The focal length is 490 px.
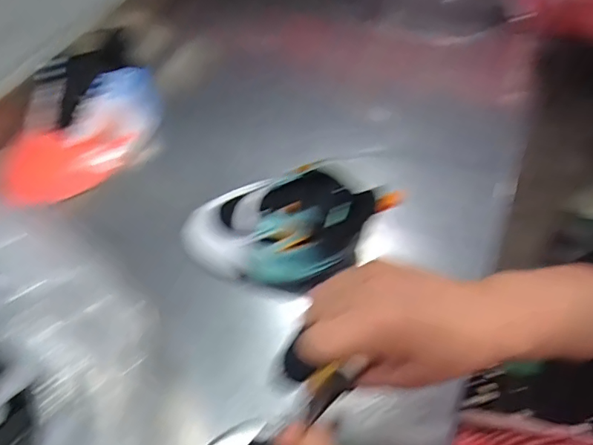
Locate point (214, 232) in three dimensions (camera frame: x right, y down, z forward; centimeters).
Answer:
(-7.8, 1.0, 47.0)

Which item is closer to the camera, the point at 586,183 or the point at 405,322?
the point at 405,322

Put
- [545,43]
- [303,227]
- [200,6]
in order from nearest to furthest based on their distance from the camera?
[303,227], [545,43], [200,6]

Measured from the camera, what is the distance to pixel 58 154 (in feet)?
1.748

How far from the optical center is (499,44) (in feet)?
2.356

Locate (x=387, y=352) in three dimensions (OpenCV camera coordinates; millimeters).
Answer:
(49, 70, 267)

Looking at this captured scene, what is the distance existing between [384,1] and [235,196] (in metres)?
0.495

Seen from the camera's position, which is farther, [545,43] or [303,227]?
[545,43]

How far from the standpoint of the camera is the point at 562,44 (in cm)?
74.9

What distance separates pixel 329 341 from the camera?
268mm

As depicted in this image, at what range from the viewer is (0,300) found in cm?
26.6

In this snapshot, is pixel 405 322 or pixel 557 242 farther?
pixel 557 242

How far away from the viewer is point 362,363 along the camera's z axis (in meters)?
0.266

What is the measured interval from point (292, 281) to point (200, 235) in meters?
0.102

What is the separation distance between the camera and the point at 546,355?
29.1 cm

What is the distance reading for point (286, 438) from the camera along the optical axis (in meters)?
0.249

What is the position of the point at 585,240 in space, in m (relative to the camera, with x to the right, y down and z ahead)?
(0.750, 0.047, 1.287)

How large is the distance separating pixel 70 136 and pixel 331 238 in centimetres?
31.9

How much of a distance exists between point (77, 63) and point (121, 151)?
4.39 inches

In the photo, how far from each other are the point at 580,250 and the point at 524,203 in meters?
0.497

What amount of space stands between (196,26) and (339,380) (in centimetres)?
73.5

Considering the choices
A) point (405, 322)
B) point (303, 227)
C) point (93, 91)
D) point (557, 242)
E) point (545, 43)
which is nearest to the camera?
point (405, 322)

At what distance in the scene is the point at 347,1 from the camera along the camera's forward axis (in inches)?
31.19
